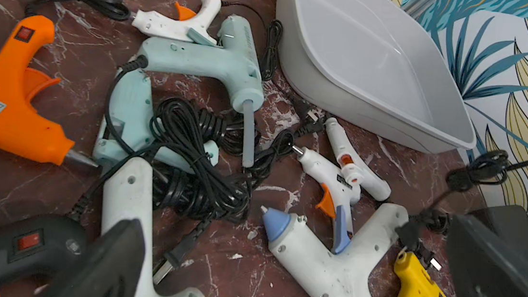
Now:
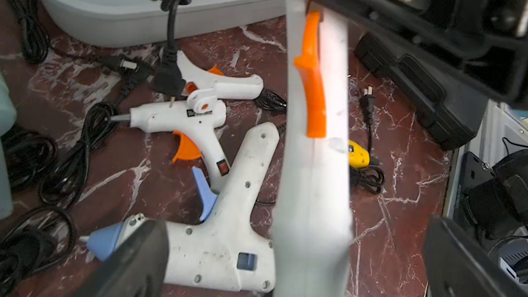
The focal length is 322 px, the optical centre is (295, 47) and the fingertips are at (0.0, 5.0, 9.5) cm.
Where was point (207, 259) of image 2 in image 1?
[338, 287]
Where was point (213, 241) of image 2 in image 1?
[344, 275]
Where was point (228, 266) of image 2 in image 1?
out of view
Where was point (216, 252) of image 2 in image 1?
[345, 285]
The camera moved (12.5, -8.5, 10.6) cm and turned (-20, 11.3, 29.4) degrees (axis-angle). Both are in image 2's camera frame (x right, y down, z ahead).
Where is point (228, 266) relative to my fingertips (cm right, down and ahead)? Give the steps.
In image 1: out of view, so can't triangulate
Depth by eye ≈ 27.8 cm
Right of the camera ≈ -5.8 cm
Down from the camera ≈ 17.6 cm
Offset = (right, down, depth) − fingertips = (-5.8, 17.6, 27.8) − (0.0, 5.0, 9.5) = (-5.8, 12.6, 18.3) cm
Would closing now pinch that exact spot? no
